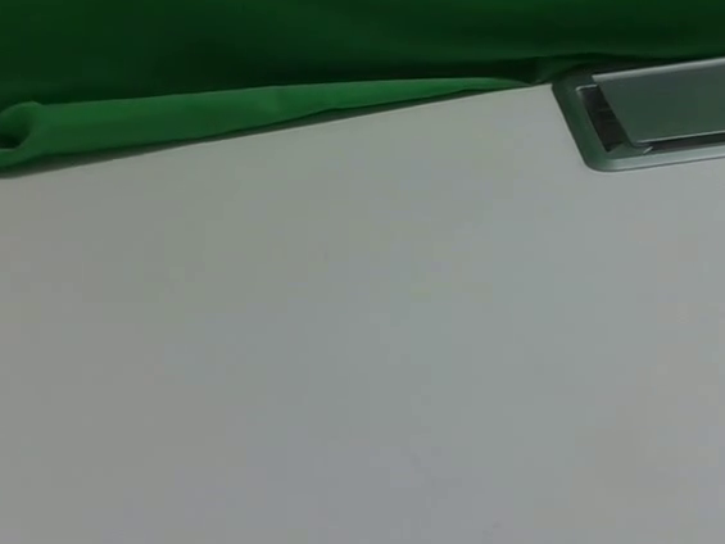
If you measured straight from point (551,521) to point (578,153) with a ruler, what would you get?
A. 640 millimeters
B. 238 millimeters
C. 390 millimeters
B
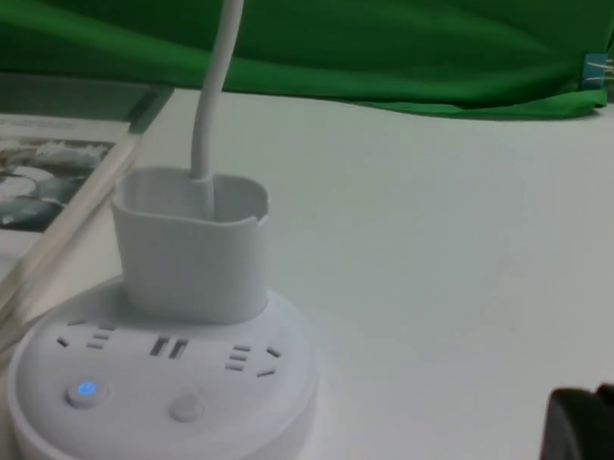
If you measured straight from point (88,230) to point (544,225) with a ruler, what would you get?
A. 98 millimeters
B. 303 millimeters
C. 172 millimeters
B
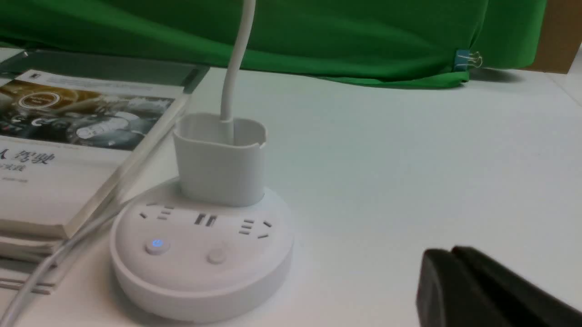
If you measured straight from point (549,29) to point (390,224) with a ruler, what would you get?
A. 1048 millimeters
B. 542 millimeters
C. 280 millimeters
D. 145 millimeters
B
